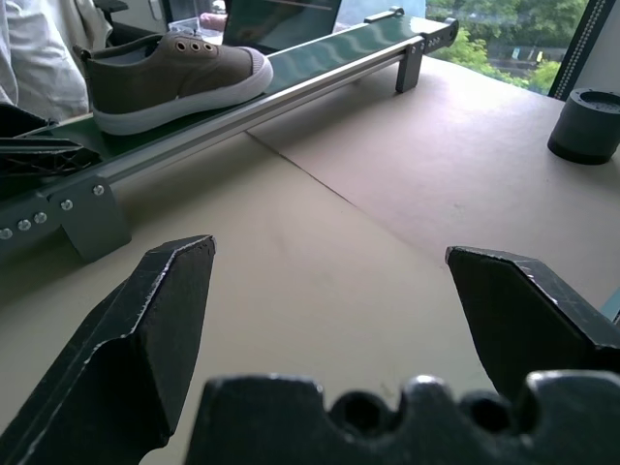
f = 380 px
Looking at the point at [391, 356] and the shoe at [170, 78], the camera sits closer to the point at [391, 356].
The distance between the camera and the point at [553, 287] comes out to 6.8 cm.
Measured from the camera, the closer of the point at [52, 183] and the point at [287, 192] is the point at [52, 183].
